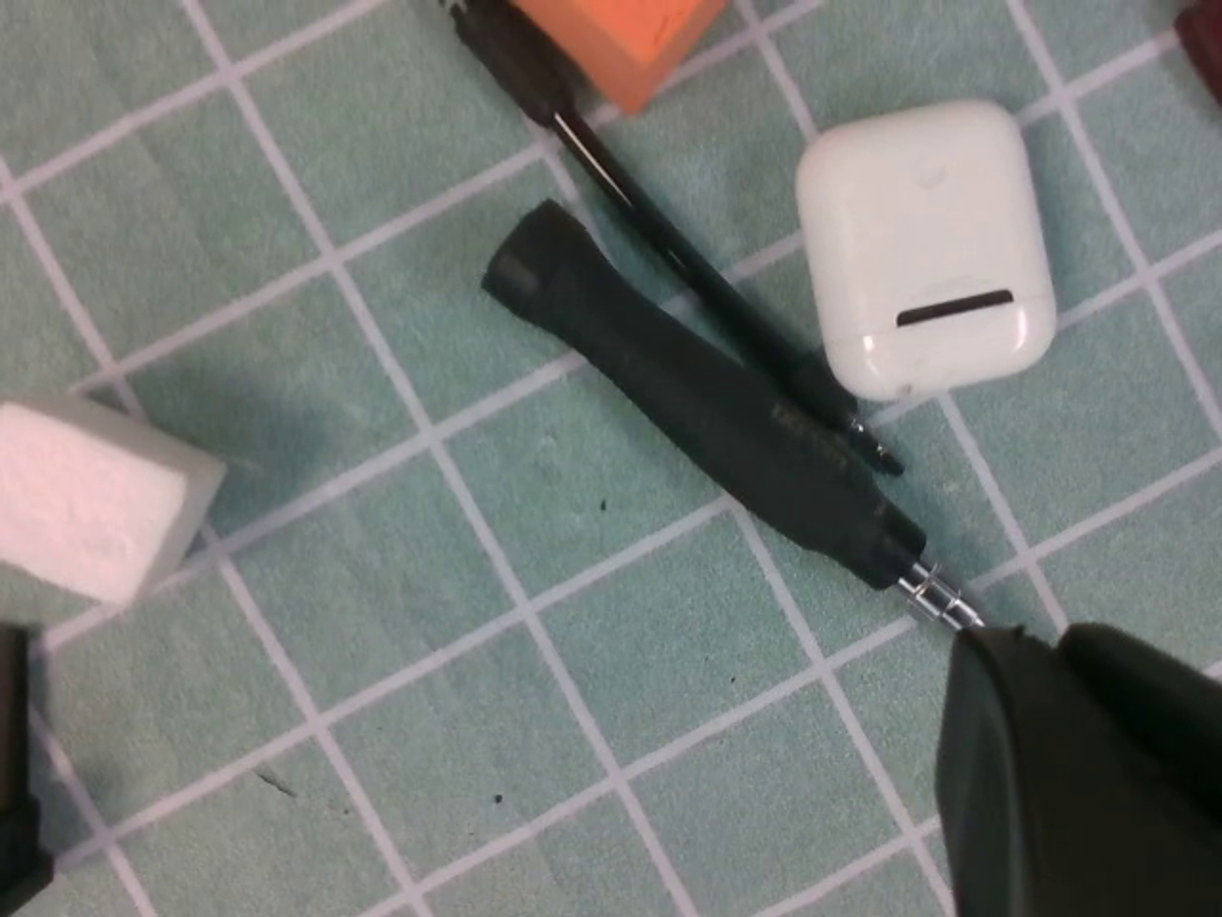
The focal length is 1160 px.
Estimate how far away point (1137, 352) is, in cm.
24.0
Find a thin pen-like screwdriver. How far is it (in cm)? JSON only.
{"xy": [669, 247], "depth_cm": 23.0}
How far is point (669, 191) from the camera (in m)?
0.234
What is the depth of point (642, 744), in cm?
23.8
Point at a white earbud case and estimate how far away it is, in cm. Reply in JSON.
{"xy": [927, 247], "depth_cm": 21.8}
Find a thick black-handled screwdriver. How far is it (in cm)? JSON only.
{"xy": [728, 411], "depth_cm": 21.7}
